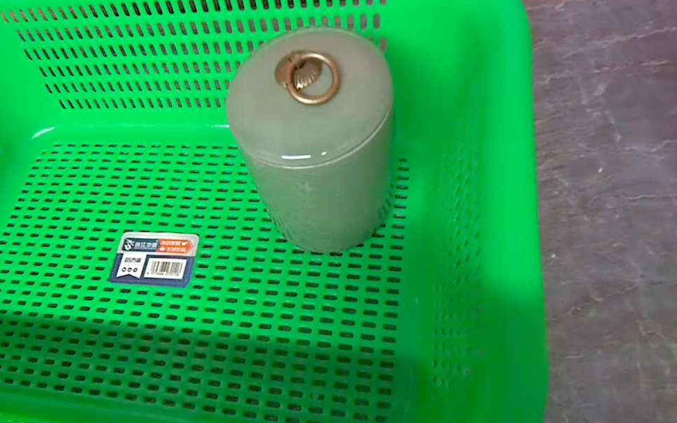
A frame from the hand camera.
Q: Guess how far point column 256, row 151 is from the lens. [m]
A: Approximately 0.216 m.
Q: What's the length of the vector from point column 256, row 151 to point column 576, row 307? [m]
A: Best guess: 0.183 m.
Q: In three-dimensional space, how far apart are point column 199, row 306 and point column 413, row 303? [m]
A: Estimated: 0.126 m.
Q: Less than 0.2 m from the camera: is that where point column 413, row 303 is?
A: nope
